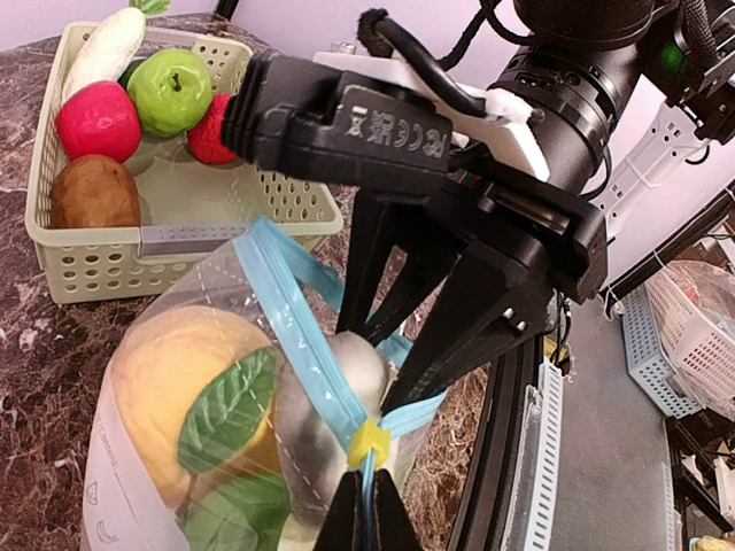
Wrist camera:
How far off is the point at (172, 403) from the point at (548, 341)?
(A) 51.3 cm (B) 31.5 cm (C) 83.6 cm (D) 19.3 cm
A

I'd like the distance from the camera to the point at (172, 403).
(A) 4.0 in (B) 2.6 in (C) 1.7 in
A

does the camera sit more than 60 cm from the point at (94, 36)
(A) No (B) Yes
A

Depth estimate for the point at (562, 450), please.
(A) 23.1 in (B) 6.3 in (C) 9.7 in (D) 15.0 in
D

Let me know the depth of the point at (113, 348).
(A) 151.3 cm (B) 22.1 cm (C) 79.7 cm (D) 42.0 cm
B

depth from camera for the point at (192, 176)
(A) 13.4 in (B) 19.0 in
A

